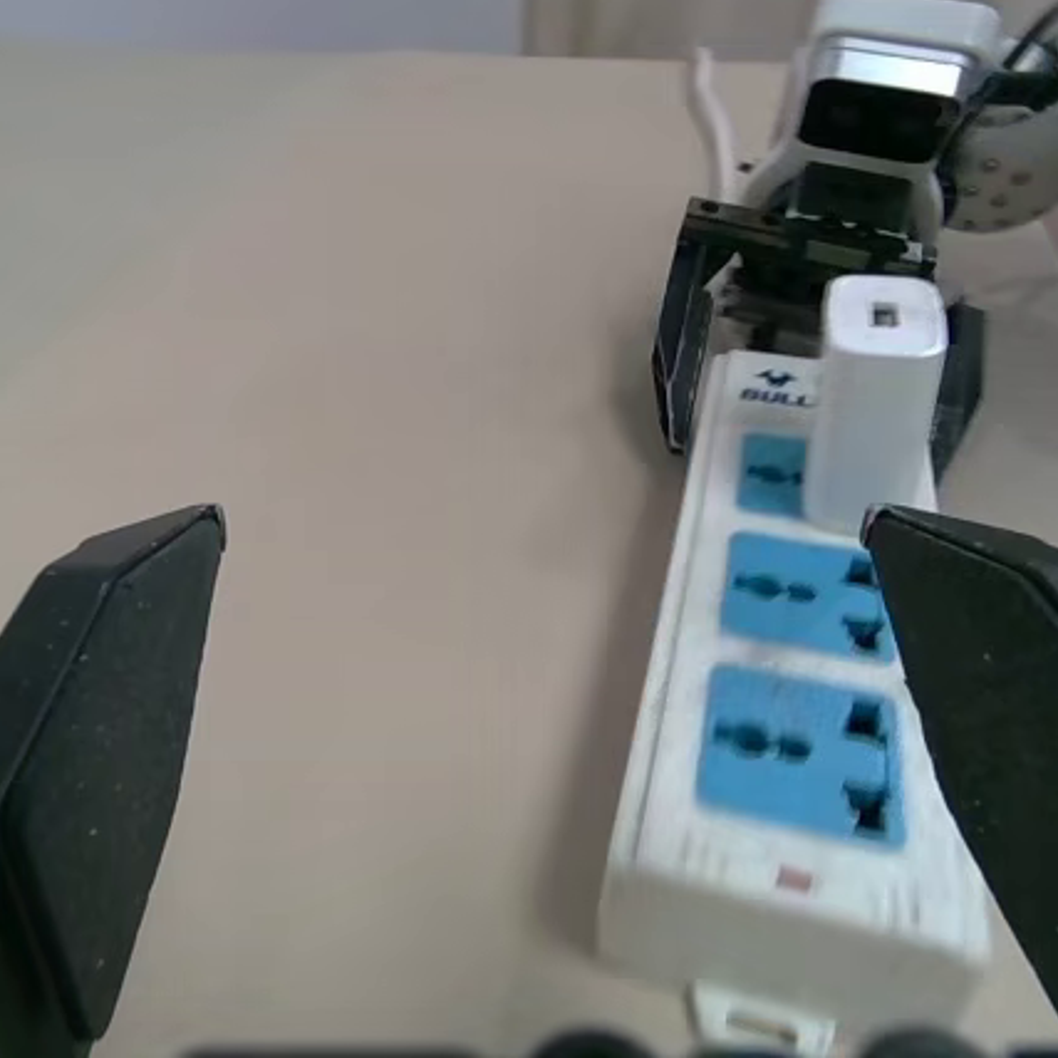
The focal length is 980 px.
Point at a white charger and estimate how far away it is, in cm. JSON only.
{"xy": [885, 333], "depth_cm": 20.7}
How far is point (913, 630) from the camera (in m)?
0.09
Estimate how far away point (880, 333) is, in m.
0.21
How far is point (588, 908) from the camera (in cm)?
18.1
